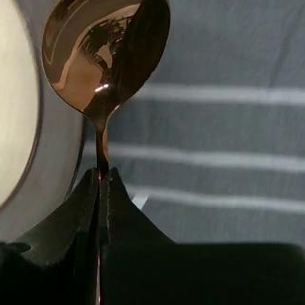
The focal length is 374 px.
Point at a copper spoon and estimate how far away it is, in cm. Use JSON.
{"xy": [107, 40], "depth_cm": 11.8}
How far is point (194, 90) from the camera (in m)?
0.165
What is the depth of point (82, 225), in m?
0.088
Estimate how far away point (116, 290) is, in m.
0.031
